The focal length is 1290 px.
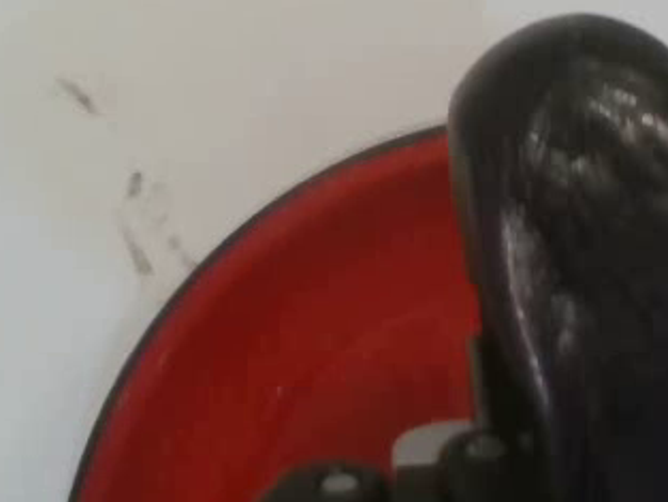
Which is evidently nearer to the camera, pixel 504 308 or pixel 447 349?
pixel 504 308

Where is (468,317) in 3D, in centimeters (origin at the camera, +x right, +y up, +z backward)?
(3.6, -1.8, -34.9)

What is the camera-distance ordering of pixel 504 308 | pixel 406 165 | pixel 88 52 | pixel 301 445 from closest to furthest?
pixel 504 308 < pixel 406 165 < pixel 301 445 < pixel 88 52

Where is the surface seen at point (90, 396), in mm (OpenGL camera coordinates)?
(-69, -41, -376)

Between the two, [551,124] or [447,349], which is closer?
[551,124]

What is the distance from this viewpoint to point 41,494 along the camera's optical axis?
375 millimetres

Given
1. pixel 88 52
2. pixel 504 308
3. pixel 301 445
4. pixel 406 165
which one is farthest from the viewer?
pixel 88 52

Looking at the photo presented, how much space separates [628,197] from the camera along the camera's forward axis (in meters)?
0.159

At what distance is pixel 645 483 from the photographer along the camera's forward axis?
153 millimetres

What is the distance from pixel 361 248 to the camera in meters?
0.348

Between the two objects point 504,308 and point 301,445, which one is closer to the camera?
point 504,308

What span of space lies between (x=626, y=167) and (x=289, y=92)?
224mm

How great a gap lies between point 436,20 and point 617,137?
0.214 metres

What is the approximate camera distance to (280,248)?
1.104ft

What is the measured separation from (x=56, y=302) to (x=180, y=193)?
0.158ft

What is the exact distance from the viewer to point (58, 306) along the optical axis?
0.383m

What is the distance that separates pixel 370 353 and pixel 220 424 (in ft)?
0.147

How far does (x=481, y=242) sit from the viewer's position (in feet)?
0.530

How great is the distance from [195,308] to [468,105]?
0.178 meters

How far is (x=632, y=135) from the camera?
6.31 inches

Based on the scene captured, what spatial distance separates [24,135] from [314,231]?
11.0 cm

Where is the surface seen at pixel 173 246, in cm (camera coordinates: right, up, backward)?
(-4.6, 0.1, -37.7)

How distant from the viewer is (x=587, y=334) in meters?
0.157
